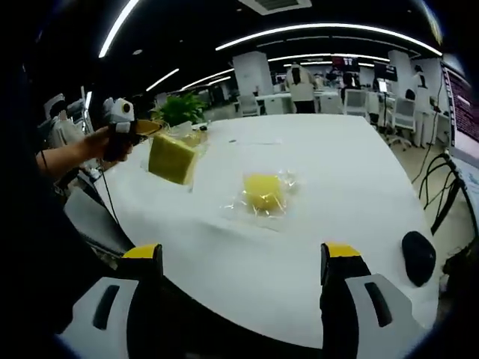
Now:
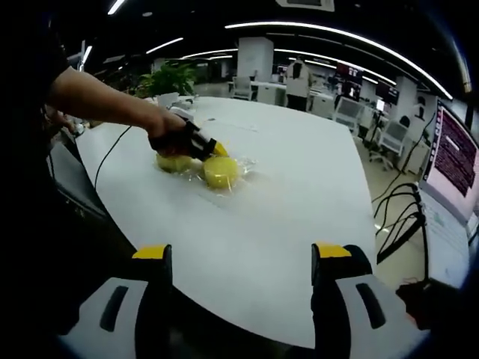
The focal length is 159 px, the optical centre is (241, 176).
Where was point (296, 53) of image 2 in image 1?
[290, 58]
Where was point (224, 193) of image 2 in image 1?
[276, 213]
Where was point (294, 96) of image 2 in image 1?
[300, 102]
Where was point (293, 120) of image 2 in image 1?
[311, 123]
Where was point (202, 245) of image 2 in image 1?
[266, 274]
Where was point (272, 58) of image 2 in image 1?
[268, 70]
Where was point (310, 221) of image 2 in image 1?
[367, 219]
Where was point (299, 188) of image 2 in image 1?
[345, 190]
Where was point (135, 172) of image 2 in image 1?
[166, 208]
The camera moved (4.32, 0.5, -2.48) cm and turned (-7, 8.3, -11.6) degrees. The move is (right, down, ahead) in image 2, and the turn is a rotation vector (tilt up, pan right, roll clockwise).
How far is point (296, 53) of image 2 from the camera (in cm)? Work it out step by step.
Match in image 1: (290, 58)
Lens distortion: too large to triangulate
Estimated depth ≈ 422.6 cm
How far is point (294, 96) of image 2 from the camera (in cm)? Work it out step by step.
Match in image 1: (300, 102)
Lens distortion: too large to triangulate
Estimated depth ≈ 239.6 cm
